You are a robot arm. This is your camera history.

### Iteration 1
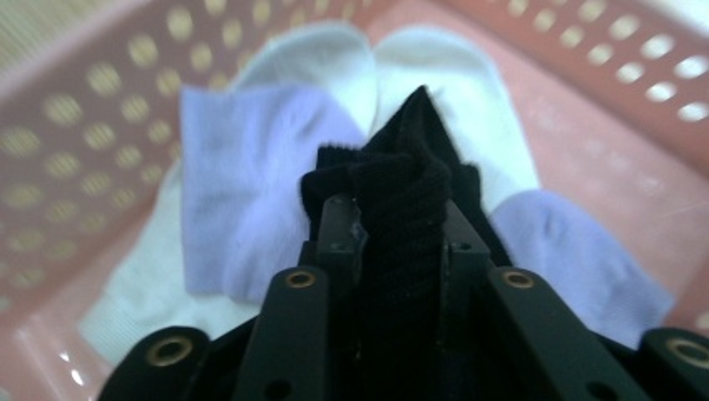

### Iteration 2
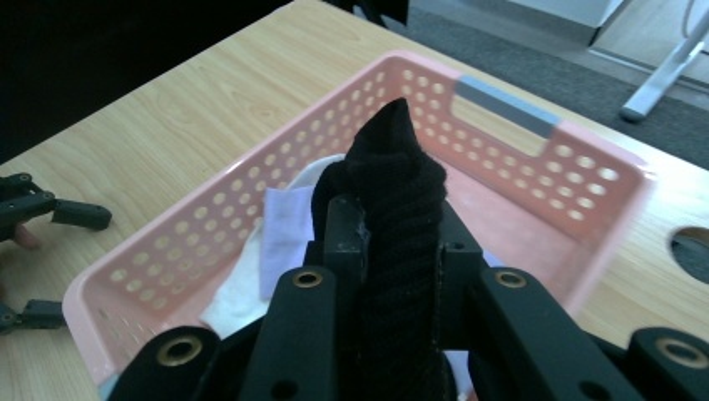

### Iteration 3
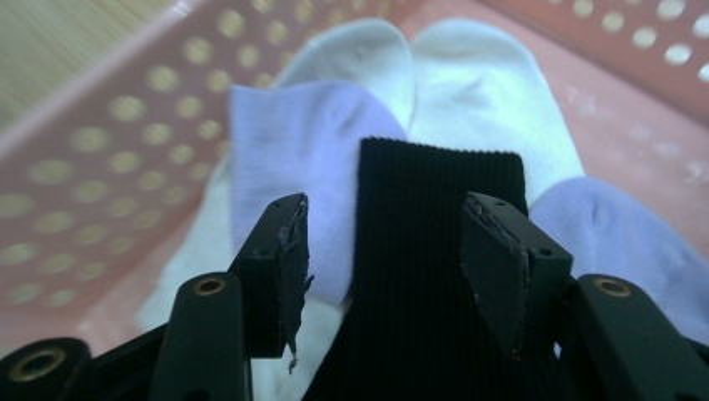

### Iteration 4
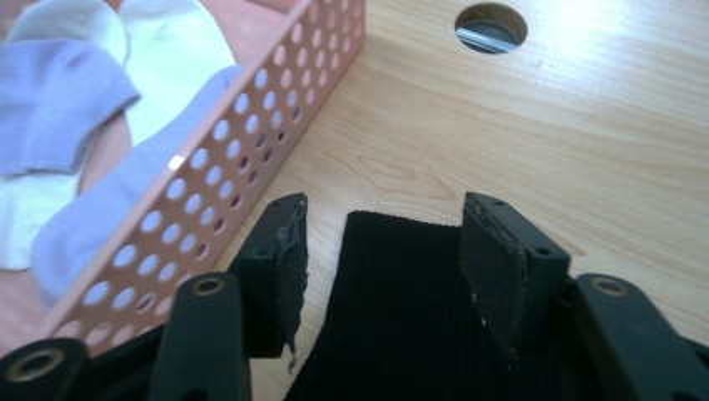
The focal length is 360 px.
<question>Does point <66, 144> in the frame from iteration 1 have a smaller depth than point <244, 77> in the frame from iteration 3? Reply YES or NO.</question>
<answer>YES</answer>
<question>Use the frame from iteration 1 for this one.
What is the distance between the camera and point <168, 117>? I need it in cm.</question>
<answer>14.1 cm</answer>
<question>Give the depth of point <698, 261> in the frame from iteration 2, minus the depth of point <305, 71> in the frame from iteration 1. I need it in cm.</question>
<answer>10.9 cm</answer>
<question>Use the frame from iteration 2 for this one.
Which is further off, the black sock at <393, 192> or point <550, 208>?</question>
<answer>point <550, 208></answer>
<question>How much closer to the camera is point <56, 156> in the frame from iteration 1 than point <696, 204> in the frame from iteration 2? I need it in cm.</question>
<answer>17.2 cm</answer>
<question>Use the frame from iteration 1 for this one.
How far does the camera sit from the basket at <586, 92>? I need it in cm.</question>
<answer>18.0 cm</answer>
